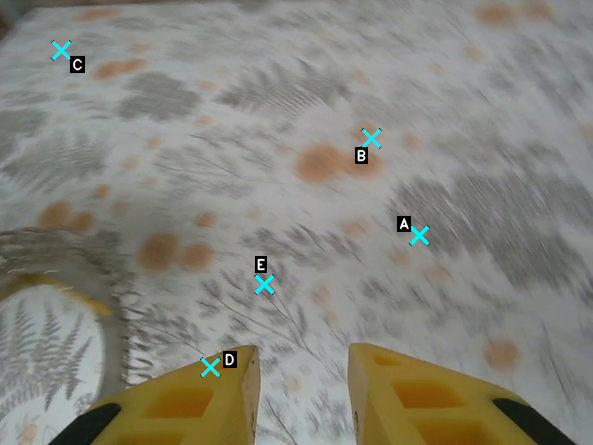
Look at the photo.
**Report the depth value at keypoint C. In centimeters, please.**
56.3

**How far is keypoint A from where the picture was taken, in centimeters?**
29.1

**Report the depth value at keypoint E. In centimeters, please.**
29.9

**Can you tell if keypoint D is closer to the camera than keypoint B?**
yep

